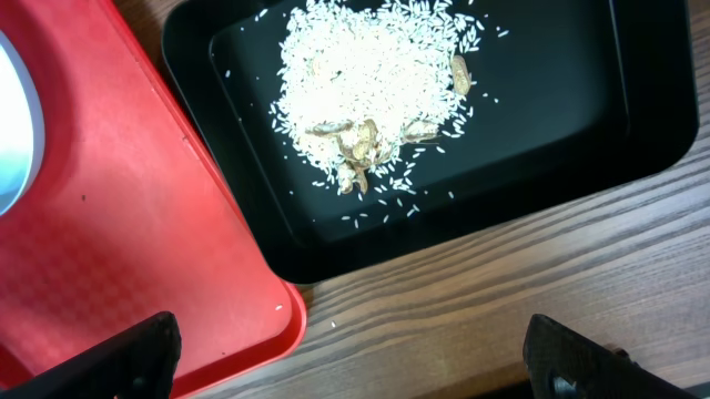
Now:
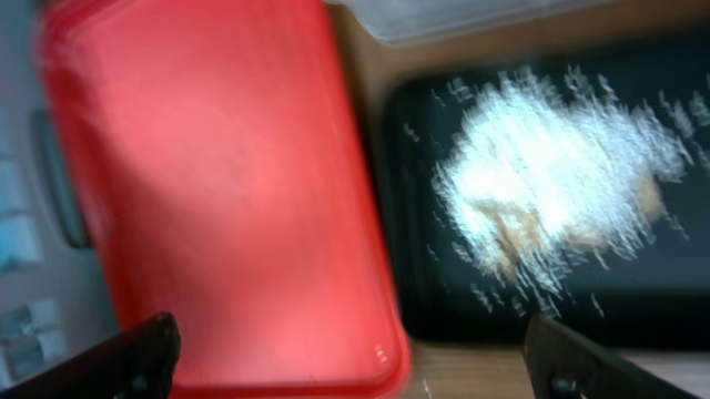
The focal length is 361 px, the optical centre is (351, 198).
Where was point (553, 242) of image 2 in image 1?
[396, 147]
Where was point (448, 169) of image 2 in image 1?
[279, 102]
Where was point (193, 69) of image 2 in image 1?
out of view
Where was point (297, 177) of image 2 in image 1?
[129, 157]
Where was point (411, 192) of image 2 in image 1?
[249, 137]
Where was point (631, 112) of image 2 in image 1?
out of view
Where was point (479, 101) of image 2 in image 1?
[285, 22]
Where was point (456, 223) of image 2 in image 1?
[304, 156]
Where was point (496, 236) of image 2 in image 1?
[344, 157]
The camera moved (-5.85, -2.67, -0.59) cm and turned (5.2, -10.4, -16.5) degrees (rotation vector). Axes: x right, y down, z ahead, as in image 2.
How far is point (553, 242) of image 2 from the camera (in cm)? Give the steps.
Match in image 1: (396, 147)
Lens distortion: small
With the camera's turn undone = (396, 147) rotated by (-5.2, 10.4, 16.5) degrees = (472, 203)
Shift in x = 472 - 553 = -81 px
Pixels from centre = 472 - 351 = 121 px
Depth = (focal length × move right - pixels from centre × move ahead) / shift = (361 × (-5.85) - 121 × (-0.59)) / (-81) = (-2111.85 - (-71.39)) / (-81) = -2040.46 / (-81) = 25.2 cm
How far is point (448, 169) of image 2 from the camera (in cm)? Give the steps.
Match in image 1: (279, 102)
Lens distortion: small
With the camera's turn undone = (279, 102) rotated by (-5.2, 10.4, 16.5) degrees = (370, 130)
Shift in x = 370 - 448 = -78 px
Pixels from centre = 370 - 351 = 19 px
Depth = (focal length × move right - pixels from centre × move ahead) / shift = (361 × (-5.85) - 19 × (-0.59)) / (-78) = (-2111.85 - (-11.21)) / (-78) = -2100.64 / (-78) = 26.9 cm
